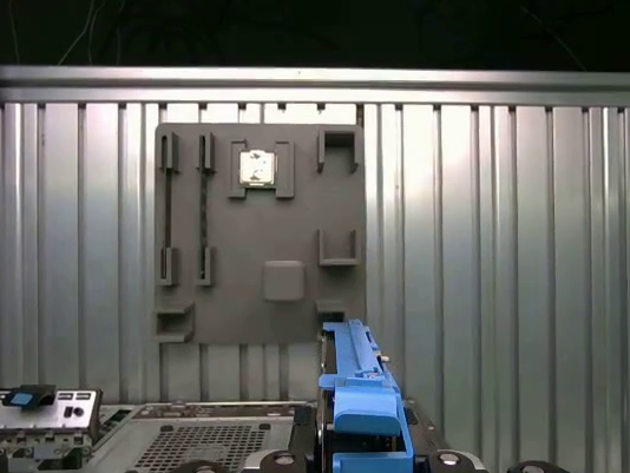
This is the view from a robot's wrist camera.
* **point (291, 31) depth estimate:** 52 inches.
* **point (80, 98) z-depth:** 19 inches.
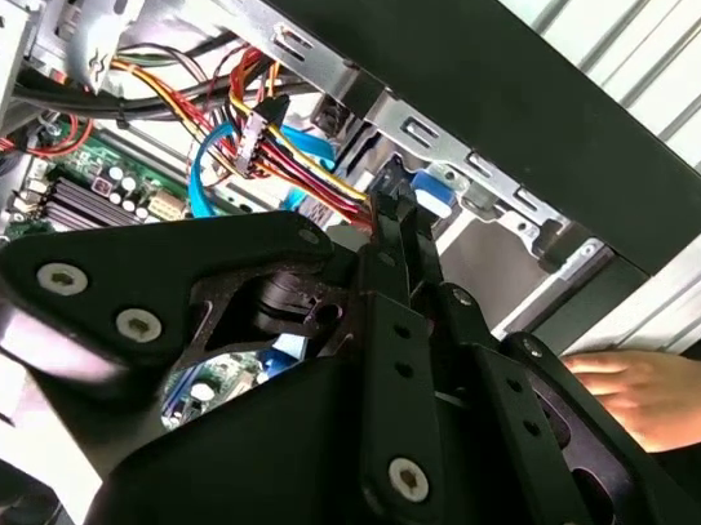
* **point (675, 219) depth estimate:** 7 inches.
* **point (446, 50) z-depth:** 6 inches.
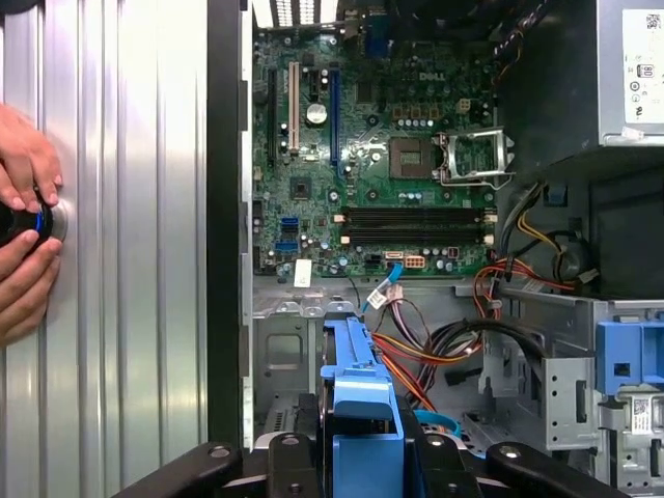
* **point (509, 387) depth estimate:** 15 inches.
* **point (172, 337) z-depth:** 16 inches.
